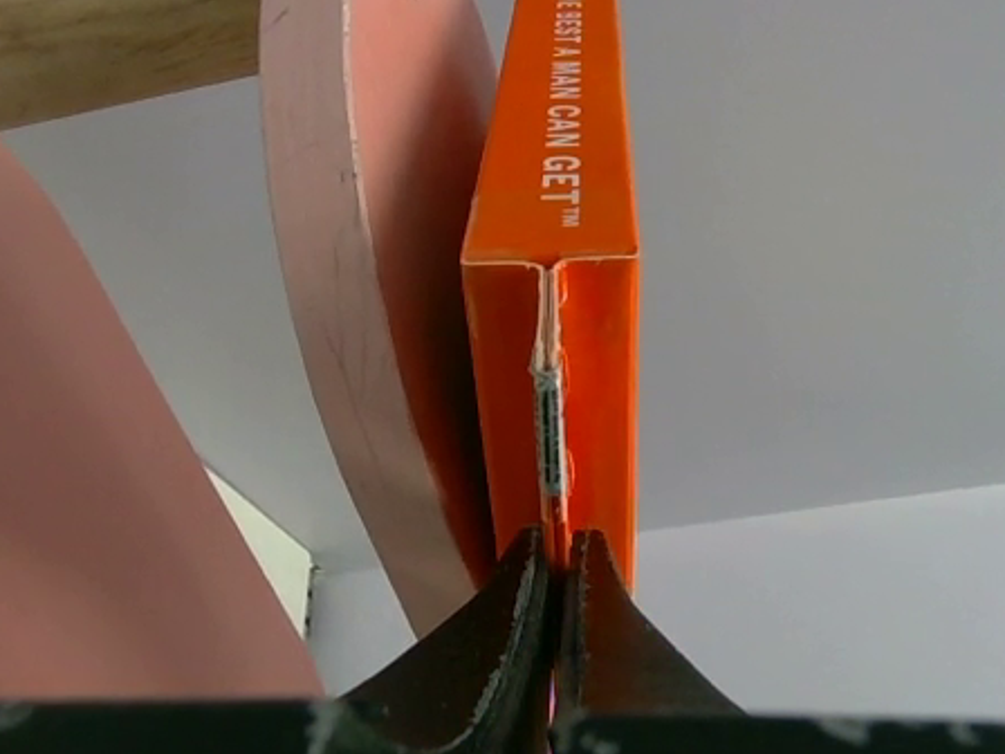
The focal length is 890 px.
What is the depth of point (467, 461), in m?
0.16
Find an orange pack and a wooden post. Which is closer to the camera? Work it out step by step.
Orange pack: at (550, 247), depth ~ 12.1 cm
Wooden post: at (142, 21), depth ~ 17.7 cm
Compare the depths: 12.1 < 17.7
Closer: orange pack
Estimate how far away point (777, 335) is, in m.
0.63
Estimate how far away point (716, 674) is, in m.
0.81
